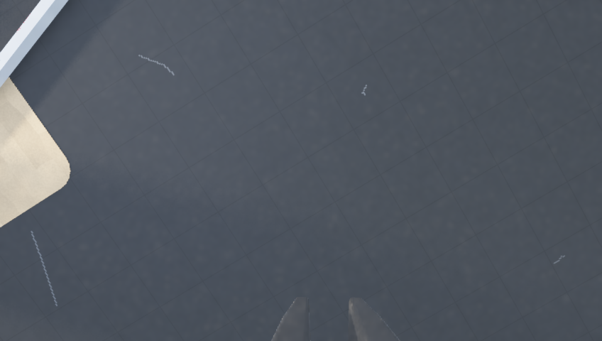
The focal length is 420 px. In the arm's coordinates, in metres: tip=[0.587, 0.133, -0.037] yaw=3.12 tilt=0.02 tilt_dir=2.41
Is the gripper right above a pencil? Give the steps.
Pencil: at (28, 35)
Going straight down, the gripper lands at: (317, 255)
Gap right in the image ≈ -0.115 m
Gap up in the image ≈ 0.089 m
Image right, in the arm's axes = (cos(yaw), sin(yaw)) = (cos(3.12), sin(3.12)) = (-1.000, 0.022)
Image up, in the arm's axes = (-sin(yaw), cos(yaw)) = (-0.022, -1.000)
Move = gap right · image right + gap up · image up = -0.115 · (-1.000, 0.022) + 0.089 · (-0.022, -1.000) = (0.113, -0.092) m
Goal = tip + move = (0.587, 0.133) + (0.113, -0.092) = (0.700, 0.041) m
Distance to move = √(0.113² + (-0.092)²) = 0.146 m
Lined up (within 0.02 m)? 0.146 ≥ 0.02, so no
